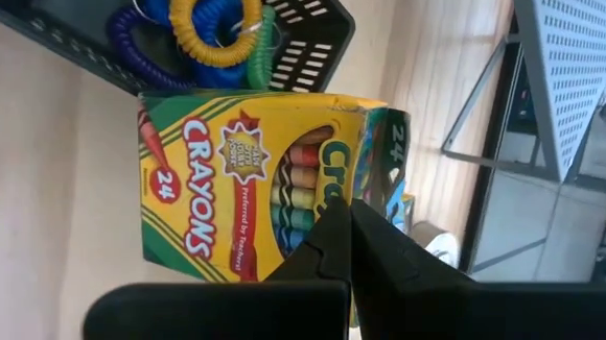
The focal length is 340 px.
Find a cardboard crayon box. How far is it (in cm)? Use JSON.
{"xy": [251, 153], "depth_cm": 11.1}
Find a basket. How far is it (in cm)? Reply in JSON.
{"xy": [53, 1], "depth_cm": 16.0}
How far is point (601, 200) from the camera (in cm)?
387.0
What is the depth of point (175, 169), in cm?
12.4
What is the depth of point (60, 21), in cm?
16.3
